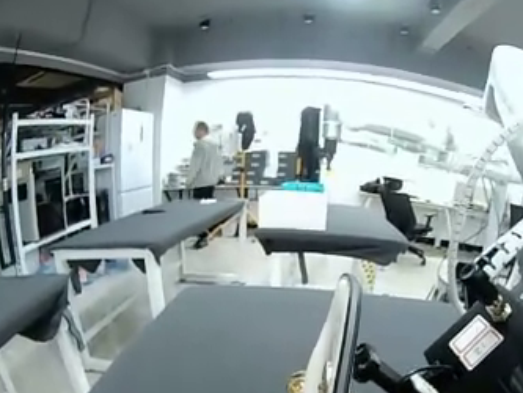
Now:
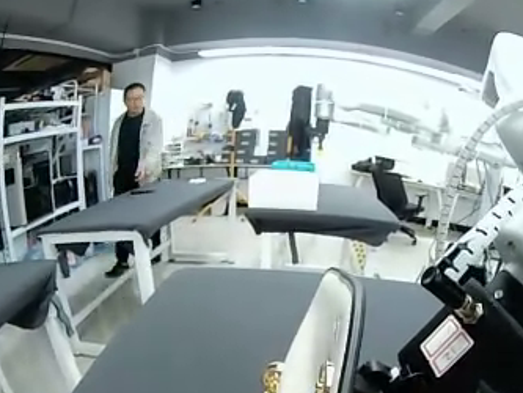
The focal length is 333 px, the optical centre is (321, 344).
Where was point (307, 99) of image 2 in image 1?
[315, 120]
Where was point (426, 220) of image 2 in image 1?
[435, 240]
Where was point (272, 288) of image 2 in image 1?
[284, 304]
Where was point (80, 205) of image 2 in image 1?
[92, 223]
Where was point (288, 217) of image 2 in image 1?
[298, 237]
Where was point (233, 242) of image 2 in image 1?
[243, 263]
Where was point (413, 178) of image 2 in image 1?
[421, 198]
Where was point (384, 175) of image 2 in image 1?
[392, 195]
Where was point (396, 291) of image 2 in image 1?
[407, 307]
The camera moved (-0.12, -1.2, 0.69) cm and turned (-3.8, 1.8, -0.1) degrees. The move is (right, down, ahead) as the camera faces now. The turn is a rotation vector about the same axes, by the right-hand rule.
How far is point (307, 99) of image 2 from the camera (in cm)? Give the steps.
Match in image 1: (315, 120)
Lens distortion: too large to triangulate
Depth ≈ 347.6 cm
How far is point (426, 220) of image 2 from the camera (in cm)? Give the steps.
Match in image 1: (435, 240)
Lens distortion: too large to triangulate
Depth ≈ 478.4 cm
